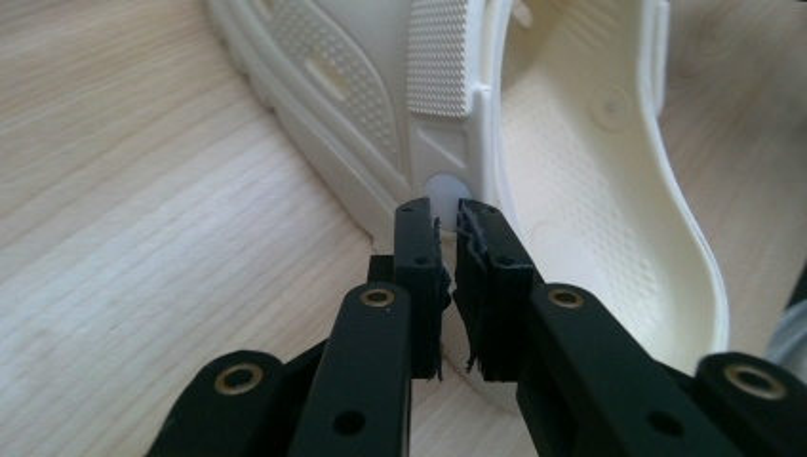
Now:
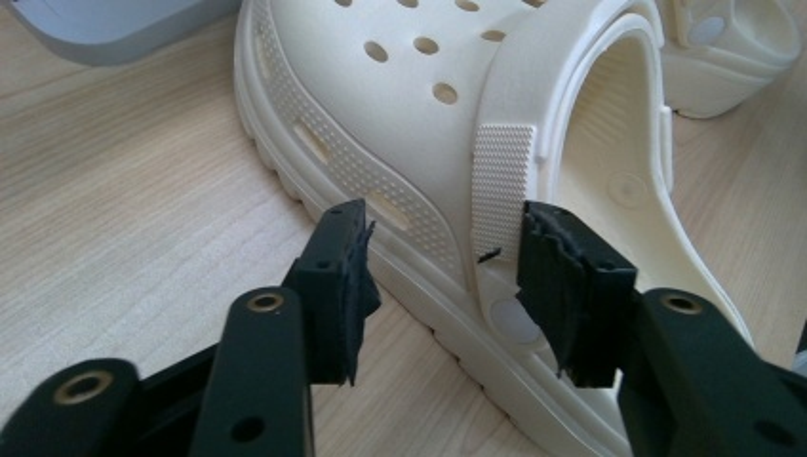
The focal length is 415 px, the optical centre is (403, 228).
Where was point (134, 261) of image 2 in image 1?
[63, 134]
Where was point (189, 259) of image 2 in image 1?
[128, 139]
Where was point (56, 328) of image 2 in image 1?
out of view
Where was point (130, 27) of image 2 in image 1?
out of view
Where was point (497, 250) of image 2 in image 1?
moved
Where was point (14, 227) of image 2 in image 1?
out of view
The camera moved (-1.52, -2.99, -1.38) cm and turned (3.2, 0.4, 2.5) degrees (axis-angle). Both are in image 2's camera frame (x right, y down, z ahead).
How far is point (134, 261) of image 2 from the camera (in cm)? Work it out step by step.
Match in image 1: (63, 134)
Lens distortion: small
With the camera's turn undone = (63, 134) rotated by (-3.2, -0.4, -2.5) degrees = (58, 172)
Disparity in y = 172 − 261 = -89 px
Pixels from centre = 172 − 228 = -56 px
Depth = (focal length × move down − pixels from centre × move ahead) ÷ disparity = (415 × (-2.99) − (-56) × (-1.38)) ÷ (-89) = (-1240.85 − 77.28) ÷ (-89) = -1318.13 ÷ (-89) = 14.8 cm
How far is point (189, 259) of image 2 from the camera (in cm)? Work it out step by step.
Match in image 1: (128, 139)
Lens distortion: small
With the camera's turn undone = (128, 139) rotated by (-3.2, -0.4, -2.5) degrees = (123, 175)
Disparity in y = 175 − 259 = -84 px
Pixels from centre = 175 − 228 = -53 px
Depth = (focal length × move down − pixels from centre × move ahead) ÷ disparity = (415 × (-2.99) − (-53) × (-1.38)) ÷ (-84) = (-1240.85 − 73.14) ÷ (-84) = -1313.99 ÷ (-84) = 15.6 cm
